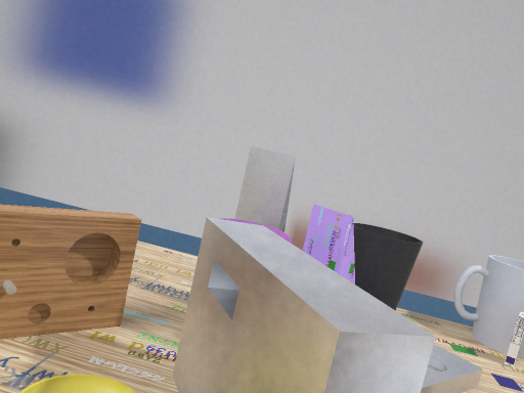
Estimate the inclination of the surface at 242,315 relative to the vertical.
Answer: 0 degrees
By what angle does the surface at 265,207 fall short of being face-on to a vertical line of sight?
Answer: 90 degrees
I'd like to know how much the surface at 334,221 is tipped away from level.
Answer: 90 degrees
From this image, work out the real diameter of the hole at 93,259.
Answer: 5cm
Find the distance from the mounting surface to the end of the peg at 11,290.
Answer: 1cm
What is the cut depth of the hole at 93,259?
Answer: 2cm
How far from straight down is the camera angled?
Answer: 84 degrees
